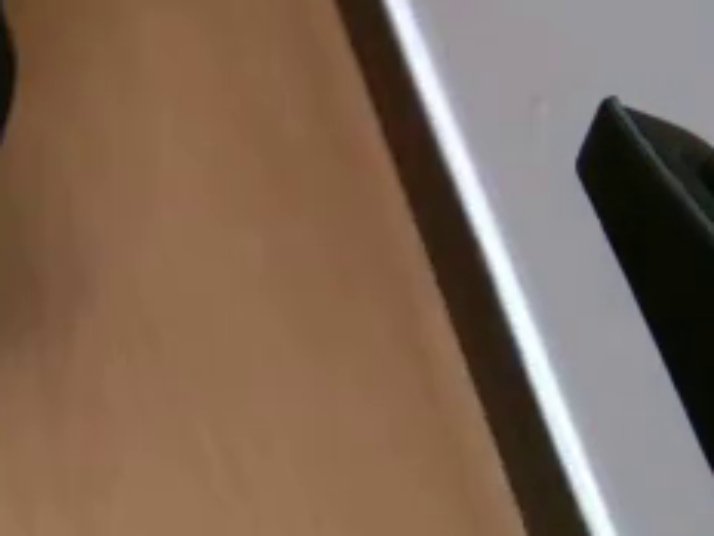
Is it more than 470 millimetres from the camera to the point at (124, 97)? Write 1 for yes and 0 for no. 1
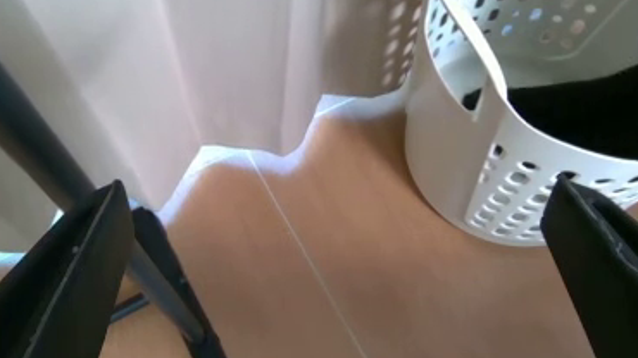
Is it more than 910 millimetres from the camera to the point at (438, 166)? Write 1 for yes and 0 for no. 0
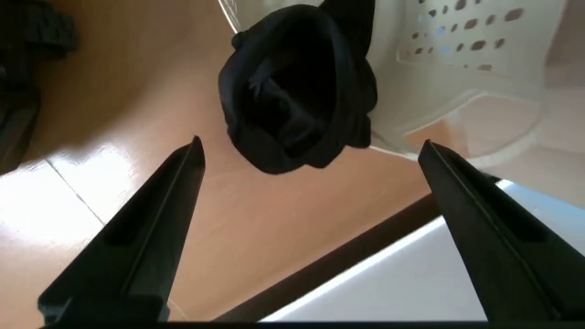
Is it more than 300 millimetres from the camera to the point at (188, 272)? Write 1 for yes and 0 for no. 1
